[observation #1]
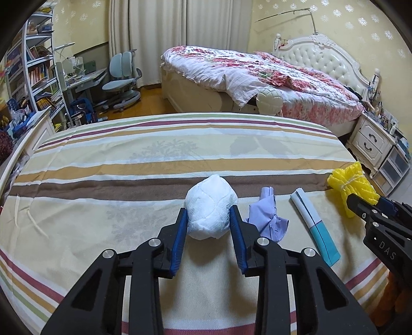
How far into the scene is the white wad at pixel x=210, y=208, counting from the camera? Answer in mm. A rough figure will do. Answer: The image puts the white wad at pixel x=210, y=208 at a depth of 108 millimetres.
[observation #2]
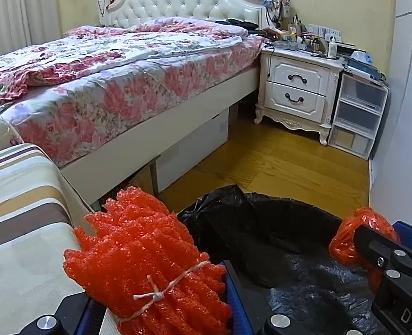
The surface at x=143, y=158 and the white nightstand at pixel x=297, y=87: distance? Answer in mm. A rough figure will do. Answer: As the crow flies, the surface at x=143, y=158 to the white nightstand at pixel x=297, y=87 is 1151 millimetres.
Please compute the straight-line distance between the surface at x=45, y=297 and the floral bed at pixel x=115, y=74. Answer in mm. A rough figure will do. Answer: The distance from the surface at x=45, y=297 to the floral bed at pixel x=115, y=74 is 702 millimetres.
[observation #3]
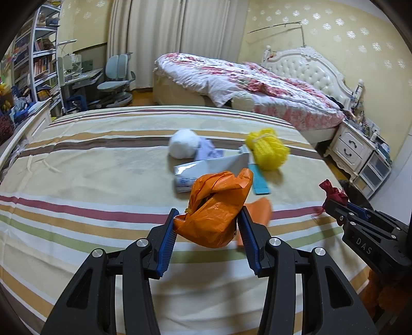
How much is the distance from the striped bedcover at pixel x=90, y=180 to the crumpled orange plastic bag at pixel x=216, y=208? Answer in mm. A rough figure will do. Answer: The striped bedcover at pixel x=90, y=180 and the crumpled orange plastic bag at pixel x=216, y=208 sit about 183 millimetres from each other.
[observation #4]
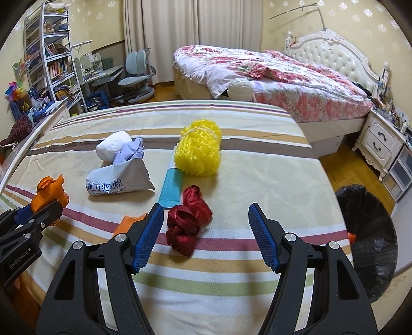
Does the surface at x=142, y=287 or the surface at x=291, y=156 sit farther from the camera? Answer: As for the surface at x=142, y=287 and the surface at x=291, y=156, the farther away is the surface at x=291, y=156.
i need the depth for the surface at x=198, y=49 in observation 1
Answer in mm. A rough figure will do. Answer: Along the camera's viewing axis, the surface at x=198, y=49 in observation 1 is 1439 millimetres out.
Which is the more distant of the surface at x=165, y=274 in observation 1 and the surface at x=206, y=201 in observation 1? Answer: Of the pair the surface at x=165, y=274 in observation 1 and the surface at x=206, y=201 in observation 1, the one farther out is the surface at x=206, y=201 in observation 1.
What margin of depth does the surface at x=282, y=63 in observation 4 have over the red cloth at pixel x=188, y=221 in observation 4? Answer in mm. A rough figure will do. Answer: Seen from the camera, the surface at x=282, y=63 in observation 4 lies further off than the red cloth at pixel x=188, y=221 in observation 4 by about 950 millimetres.
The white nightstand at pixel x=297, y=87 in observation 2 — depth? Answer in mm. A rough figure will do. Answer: From the lens, the white nightstand at pixel x=297, y=87 in observation 2 is about 1589 millimetres away.
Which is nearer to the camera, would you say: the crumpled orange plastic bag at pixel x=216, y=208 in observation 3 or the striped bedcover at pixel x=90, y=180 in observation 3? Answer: Comparing the crumpled orange plastic bag at pixel x=216, y=208 in observation 3 and the striped bedcover at pixel x=90, y=180 in observation 3, the smaller distance from the camera belongs to the crumpled orange plastic bag.
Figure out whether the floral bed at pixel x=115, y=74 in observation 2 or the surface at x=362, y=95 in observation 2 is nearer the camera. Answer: Of the floral bed at pixel x=115, y=74 in observation 2 and the surface at x=362, y=95 in observation 2, the one nearer the lens is the floral bed at pixel x=115, y=74 in observation 2.
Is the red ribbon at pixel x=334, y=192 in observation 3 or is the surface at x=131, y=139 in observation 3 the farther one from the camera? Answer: Between the red ribbon at pixel x=334, y=192 in observation 3 and the surface at x=131, y=139 in observation 3, the one lying at greater depth is the surface at x=131, y=139 in observation 3.
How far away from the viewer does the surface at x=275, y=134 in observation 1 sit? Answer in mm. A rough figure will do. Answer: The estimated depth of the surface at x=275, y=134 in observation 1 from the camera is 248 millimetres.
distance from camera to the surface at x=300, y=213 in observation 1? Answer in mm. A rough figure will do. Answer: The surface at x=300, y=213 in observation 1 has a depth from the camera of 145 millimetres.
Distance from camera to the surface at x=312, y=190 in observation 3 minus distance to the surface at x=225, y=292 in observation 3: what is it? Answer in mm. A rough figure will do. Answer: The depth of the surface at x=312, y=190 in observation 3 exceeds that of the surface at x=225, y=292 in observation 3 by 109 millimetres.
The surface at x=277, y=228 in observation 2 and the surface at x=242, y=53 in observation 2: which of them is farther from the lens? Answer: Depth comparison of the surface at x=277, y=228 in observation 2 and the surface at x=242, y=53 in observation 2: the farther is the surface at x=242, y=53 in observation 2.
